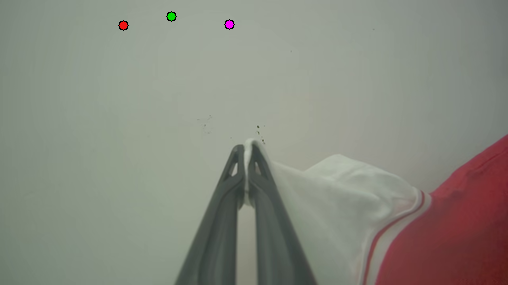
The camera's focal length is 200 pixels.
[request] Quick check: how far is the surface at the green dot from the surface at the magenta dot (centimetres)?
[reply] 9 centimeters
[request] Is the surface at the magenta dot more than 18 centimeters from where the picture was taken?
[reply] yes
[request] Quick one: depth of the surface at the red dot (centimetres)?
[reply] 29 centimeters
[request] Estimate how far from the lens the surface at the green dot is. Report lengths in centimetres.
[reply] 30 centimeters
